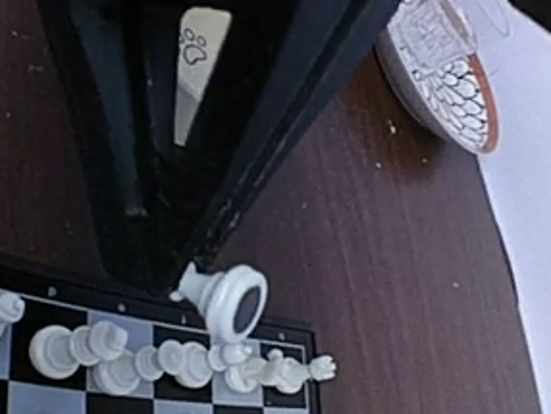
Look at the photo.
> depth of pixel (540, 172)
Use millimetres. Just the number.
649
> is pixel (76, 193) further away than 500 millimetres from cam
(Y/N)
N
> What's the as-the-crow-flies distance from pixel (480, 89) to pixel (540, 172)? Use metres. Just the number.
0.108
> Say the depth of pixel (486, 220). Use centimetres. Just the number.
62.1
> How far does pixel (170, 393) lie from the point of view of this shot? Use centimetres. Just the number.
25.9
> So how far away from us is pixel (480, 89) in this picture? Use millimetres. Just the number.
662
